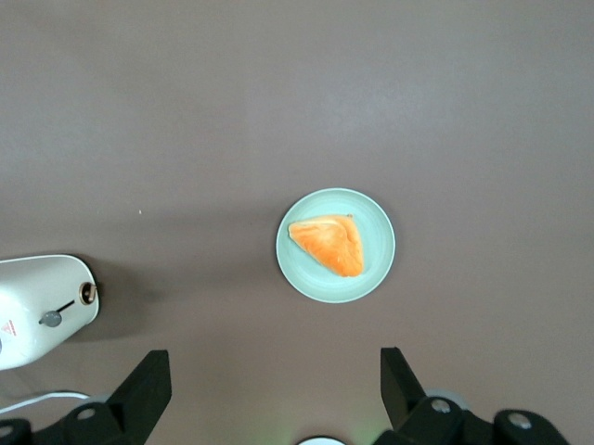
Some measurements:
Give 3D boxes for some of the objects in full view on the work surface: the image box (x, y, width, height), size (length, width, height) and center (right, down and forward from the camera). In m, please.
light green plate: [277, 188, 119, 115]; [0.199, 0.198, 0.019]; [0.068, 0.042, 0.620] m

